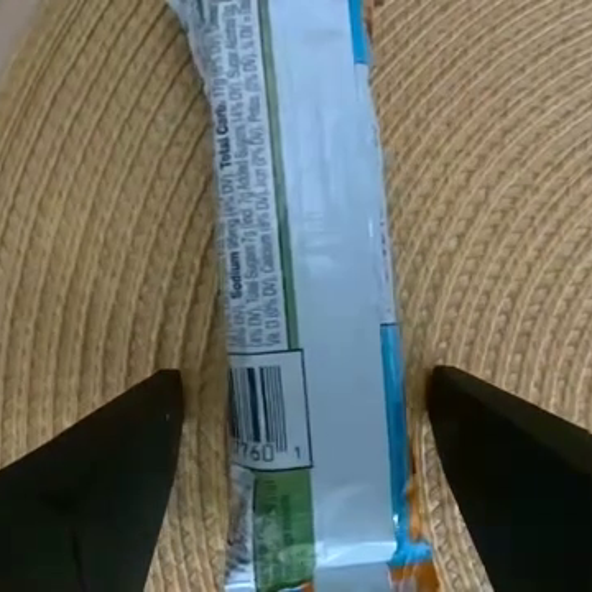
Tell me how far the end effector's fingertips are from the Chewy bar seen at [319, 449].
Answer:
Approximately 25 mm
